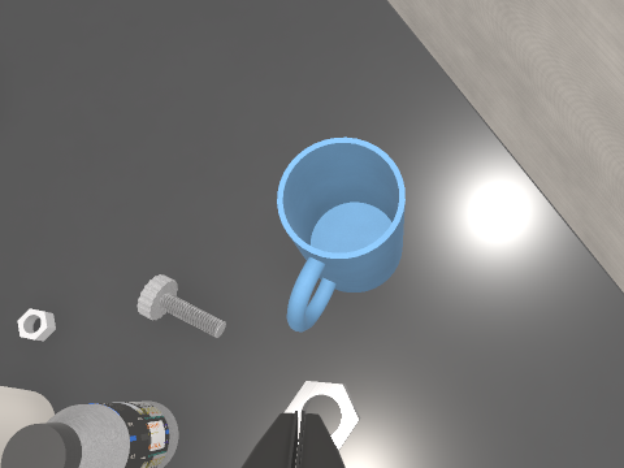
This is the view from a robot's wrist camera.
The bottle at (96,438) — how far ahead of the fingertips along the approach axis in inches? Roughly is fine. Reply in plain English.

4 in or so.

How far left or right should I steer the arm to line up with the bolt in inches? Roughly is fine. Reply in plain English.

4 in left, more or less.

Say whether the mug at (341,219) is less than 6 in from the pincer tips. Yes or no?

no

